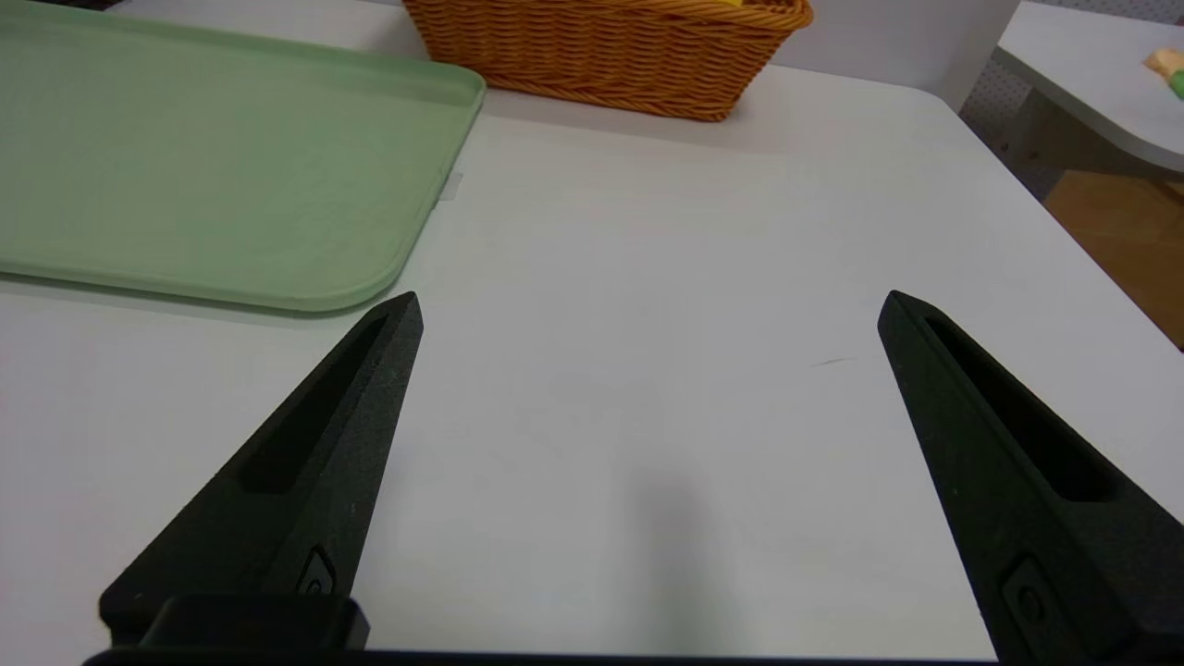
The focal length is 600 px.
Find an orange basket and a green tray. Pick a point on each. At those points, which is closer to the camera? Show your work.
Orange basket: at (655, 56), depth ≈ 41.0 cm
Green tray: at (228, 160), depth ≈ 32.7 cm
Compare the depths: 32.7 < 41.0
Closer: green tray
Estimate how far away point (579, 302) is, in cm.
28.4
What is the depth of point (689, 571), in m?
0.194
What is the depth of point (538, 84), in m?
0.442
